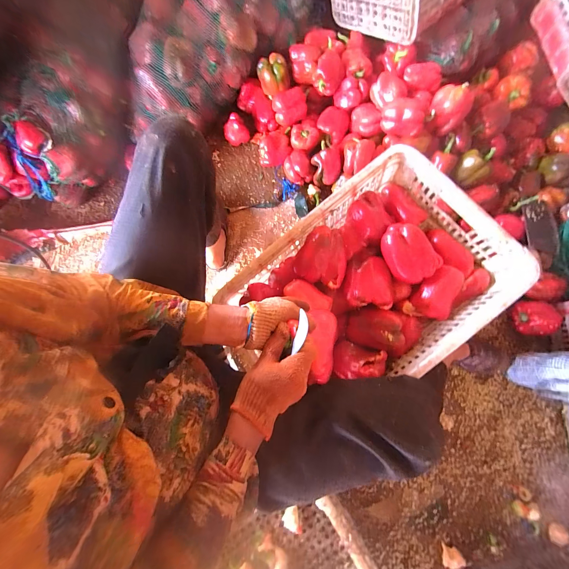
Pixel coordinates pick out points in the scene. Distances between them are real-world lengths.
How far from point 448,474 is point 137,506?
2.653 feet

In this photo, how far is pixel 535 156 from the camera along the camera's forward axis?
895mm

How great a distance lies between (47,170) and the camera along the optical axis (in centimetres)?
77.2

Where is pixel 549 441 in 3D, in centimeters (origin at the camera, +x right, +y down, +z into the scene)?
(72.9, 43.2, 75.5)

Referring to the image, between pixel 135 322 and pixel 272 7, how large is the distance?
110.3 cm

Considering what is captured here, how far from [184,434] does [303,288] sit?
32.5 centimetres

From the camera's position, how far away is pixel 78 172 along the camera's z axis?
0.761m

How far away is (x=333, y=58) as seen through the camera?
849 millimetres

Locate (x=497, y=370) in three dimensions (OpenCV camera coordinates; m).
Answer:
(0.590, 0.238, 0.763)

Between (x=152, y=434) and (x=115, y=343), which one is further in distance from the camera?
(x=115, y=343)

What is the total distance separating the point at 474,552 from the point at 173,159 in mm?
1104

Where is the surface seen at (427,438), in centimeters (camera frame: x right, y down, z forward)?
(21.5, 23.2, 41.3)

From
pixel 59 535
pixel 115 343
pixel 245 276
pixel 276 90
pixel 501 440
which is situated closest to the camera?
pixel 59 535

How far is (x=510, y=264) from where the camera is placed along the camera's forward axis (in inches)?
19.94

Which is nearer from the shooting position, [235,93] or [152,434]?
[152,434]

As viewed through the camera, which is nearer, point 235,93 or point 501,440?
point 501,440

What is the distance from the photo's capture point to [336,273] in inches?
22.06

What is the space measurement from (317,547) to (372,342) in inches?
21.45

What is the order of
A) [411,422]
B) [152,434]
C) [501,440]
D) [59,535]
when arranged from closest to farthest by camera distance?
[59,535] → [152,434] → [411,422] → [501,440]

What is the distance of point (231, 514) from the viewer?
12.69 inches

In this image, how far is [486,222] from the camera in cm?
50.5

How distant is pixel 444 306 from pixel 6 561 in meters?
0.633

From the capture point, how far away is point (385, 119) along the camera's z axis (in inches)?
31.81
